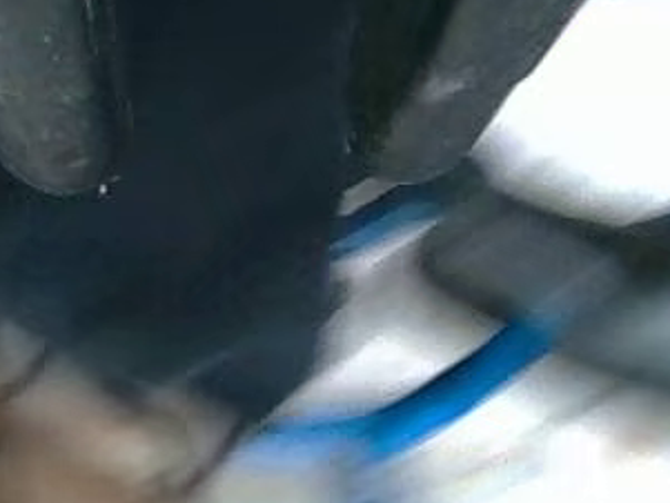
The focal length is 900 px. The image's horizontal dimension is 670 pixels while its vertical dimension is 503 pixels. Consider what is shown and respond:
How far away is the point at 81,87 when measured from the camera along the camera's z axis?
7.2cm

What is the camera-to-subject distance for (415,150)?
0.087m

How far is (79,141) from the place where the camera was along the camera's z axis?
8.0cm

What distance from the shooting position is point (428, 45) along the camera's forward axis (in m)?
0.073

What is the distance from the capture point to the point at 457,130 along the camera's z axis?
83 millimetres

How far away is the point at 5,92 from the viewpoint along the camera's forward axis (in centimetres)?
6.9

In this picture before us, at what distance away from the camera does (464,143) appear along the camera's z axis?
0.283 feet
